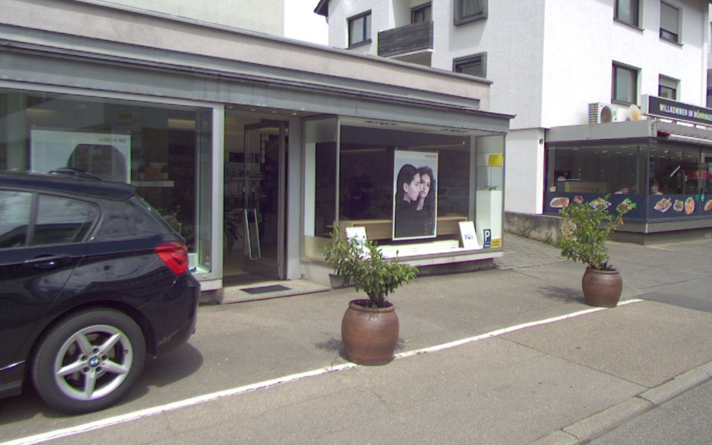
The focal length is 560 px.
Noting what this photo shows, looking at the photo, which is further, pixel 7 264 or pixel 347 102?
pixel 347 102

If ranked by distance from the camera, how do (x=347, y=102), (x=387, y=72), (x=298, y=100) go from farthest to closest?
1. (x=387, y=72)
2. (x=347, y=102)
3. (x=298, y=100)

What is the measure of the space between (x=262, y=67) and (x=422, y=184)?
2.92m

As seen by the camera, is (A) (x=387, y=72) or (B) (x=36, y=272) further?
(A) (x=387, y=72)

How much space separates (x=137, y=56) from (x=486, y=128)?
5.17 m

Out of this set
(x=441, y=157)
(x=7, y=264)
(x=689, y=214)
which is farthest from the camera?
(x=689, y=214)

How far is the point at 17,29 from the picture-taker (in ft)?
18.2

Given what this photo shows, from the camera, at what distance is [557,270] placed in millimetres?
9169

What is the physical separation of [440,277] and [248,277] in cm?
273

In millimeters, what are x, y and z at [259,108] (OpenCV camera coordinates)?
(-1222, -1398, 7094)

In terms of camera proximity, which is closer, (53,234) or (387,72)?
(53,234)

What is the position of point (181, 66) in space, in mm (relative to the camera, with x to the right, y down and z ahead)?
(-1836, -1578, 5865)

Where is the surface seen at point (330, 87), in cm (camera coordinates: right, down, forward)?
(-31, -161, 683)

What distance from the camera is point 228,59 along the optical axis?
690cm

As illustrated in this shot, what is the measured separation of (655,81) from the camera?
19.8 metres

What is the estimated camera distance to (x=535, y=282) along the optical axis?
8088 millimetres

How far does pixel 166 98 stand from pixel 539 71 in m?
12.6

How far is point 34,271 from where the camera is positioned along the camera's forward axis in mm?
3305

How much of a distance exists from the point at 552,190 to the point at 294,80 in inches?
426

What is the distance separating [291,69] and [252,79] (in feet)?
4.37

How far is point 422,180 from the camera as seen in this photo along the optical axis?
8.47 meters

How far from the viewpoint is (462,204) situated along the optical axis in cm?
1015

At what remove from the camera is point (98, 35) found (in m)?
5.97
